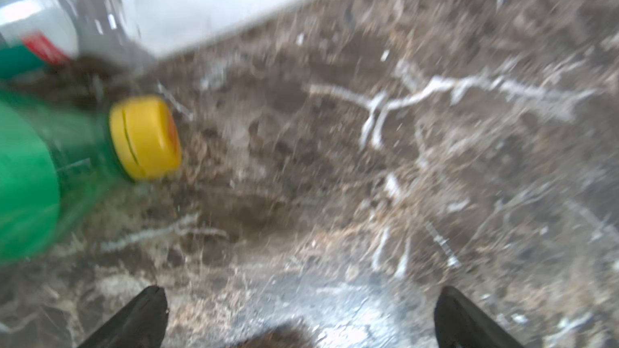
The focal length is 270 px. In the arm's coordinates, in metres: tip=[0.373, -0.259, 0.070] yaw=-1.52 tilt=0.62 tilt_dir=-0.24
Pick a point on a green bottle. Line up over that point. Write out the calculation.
Green bottle: pixel (18, 162)
Spot straight below the gripper: (280, 259)
Offset right in the picture ~ -0.094 m
Offset up in the picture ~ 0.046 m
Picture right, in the arm's axes = (cos(yaw), sin(yaw)) = (cos(-1.52), sin(-1.52)) = (0.051, -0.999)
Picture up, in the arm's axes = (-sin(yaw), cos(yaw)) = (0.999, 0.051)
Move = offset right * picture right + offset up * picture up = -0.094 * (0.051, -0.999) + 0.046 * (0.999, 0.051) = (0.041, 0.096) m
Goal = tip + move = (0.373, -0.259) + (0.041, 0.096) = (0.414, -0.163) m
Length of the move = sqrt(0.041**2 + 0.096**2) = 0.104 m
Lined up before moving (within 0.02 m)? 0.104 >= 0.02, so no
